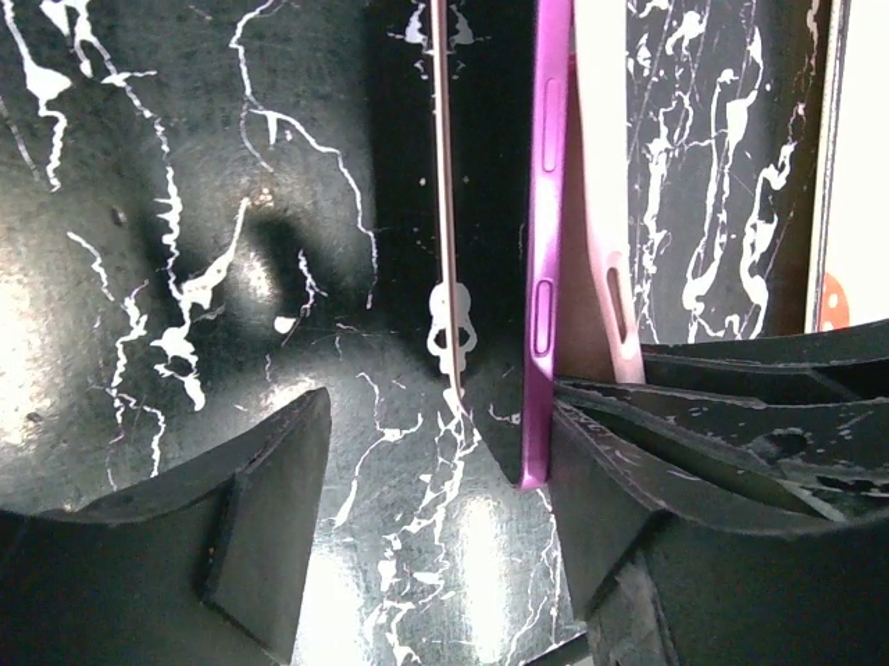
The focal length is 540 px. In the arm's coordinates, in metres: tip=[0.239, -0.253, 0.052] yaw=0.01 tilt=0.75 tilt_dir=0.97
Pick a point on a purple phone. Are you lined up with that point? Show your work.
Purple phone: at (550, 24)
Spot straight below the gripper: (380, 362)
Error right in the image ≈ 0.008 m
Error up in the image ≈ 0.090 m
Image right, in the arm's axes = (cos(yaw), sin(yaw)) = (cos(0.01), sin(0.01)) = (1.000, 0.010)
Image up, in the arm's axes = (-sin(yaw), cos(yaw)) = (-0.010, 1.000)
Move = error right × image right + error up × image up = 0.008 × (1.000, 0.010) + 0.090 × (-0.010, 1.000) = (0.007, 0.090) m
New position = tip + move = (0.239, -0.253) + (0.007, 0.090) = (0.246, -0.163) m
Distance to move = √(0.007² + 0.090²) = 0.090 m
Lined up (within 0.02 m)? 0.090 ≥ 0.02, so no
